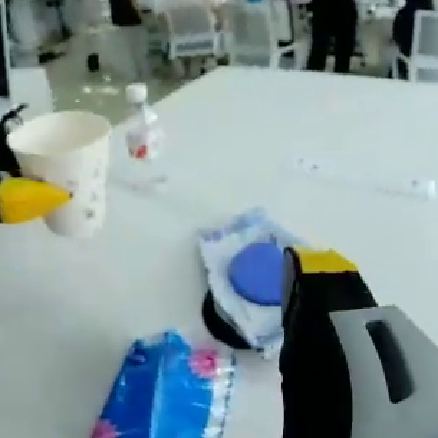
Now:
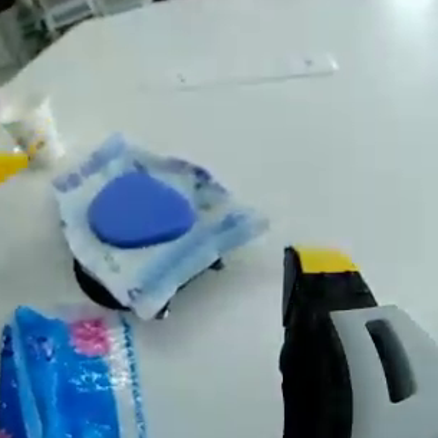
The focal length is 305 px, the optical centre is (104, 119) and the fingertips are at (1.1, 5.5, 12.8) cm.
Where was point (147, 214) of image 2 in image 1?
[275, 281]
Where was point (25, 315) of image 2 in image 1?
[172, 337]
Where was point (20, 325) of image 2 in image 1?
[168, 345]
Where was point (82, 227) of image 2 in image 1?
[223, 277]
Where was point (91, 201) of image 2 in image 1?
[231, 258]
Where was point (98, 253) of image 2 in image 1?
[235, 301]
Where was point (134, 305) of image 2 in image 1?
[264, 348]
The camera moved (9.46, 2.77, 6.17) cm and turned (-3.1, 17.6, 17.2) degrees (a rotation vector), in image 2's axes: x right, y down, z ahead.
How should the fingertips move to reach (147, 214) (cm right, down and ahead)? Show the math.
In image 1: (275, 281)
Lens distortion: too large to triangulate
Depth by eye ~ 23.1 cm
Right of the camera ~ 3.3 cm
Down from the camera ~ 7.5 cm
From the fingertips = (right, down, depth) - fingertips = (3.3, 7.5, 23.1) - (1.1, 5.5, 12.8) = (2.2, 2.0, 10.3) cm
Between the fingers? no
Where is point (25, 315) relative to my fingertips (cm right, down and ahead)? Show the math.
In image 1: (172, 337)
Lens distortion: too large to triangulate
Depth by eye ~ 16.6 cm
Right of the camera ~ -5.2 cm
Down from the camera ~ 12.9 cm
From the fingertips = (right, down, depth) - fingertips = (-5.2, 12.9, 16.6) - (1.1, 5.5, 12.8) = (-6.3, 7.4, 3.8) cm
Between the fingers? no
